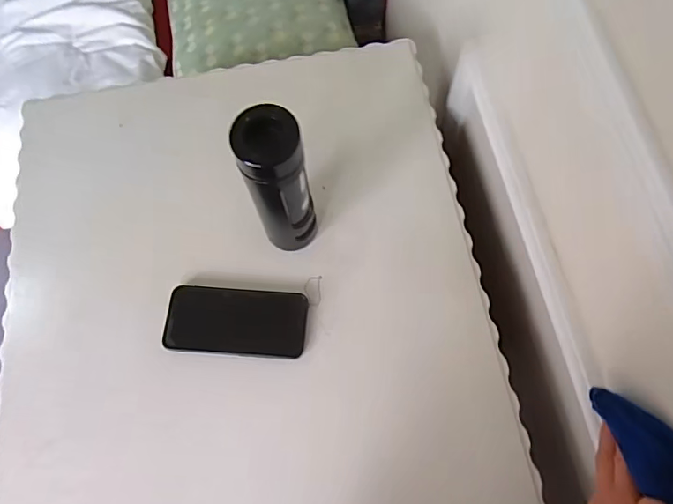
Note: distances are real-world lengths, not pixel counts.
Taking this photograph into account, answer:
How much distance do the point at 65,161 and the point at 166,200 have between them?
5.99 inches

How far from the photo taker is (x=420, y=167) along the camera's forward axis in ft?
2.209

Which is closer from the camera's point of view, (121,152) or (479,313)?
(479,313)

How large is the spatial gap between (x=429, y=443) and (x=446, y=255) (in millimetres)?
228

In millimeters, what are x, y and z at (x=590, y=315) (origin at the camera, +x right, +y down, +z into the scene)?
(253, 63, 494)

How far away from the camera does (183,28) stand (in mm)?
1057

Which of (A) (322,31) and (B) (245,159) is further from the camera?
(A) (322,31)

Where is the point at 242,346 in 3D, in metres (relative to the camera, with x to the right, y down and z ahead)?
(-0.112, 0.113, 0.589)

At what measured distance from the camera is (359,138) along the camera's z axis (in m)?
0.694

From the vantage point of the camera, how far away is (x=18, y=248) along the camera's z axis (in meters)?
0.654

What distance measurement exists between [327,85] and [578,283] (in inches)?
16.79

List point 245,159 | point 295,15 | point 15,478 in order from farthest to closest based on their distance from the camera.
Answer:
point 295,15, point 15,478, point 245,159

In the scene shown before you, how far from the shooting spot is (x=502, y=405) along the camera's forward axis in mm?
560

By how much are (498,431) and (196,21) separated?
96.7 centimetres

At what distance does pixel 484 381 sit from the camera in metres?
0.573

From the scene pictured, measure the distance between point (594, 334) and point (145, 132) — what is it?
2.087 ft

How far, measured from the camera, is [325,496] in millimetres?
561

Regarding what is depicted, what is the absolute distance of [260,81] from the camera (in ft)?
2.343

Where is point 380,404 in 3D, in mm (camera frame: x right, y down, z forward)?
(53, 184, 596)

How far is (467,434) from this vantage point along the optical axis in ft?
1.869

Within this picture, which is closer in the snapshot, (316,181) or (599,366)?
(599,366)

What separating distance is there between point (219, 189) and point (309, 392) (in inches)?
12.41

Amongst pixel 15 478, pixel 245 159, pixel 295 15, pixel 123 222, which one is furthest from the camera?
pixel 295 15
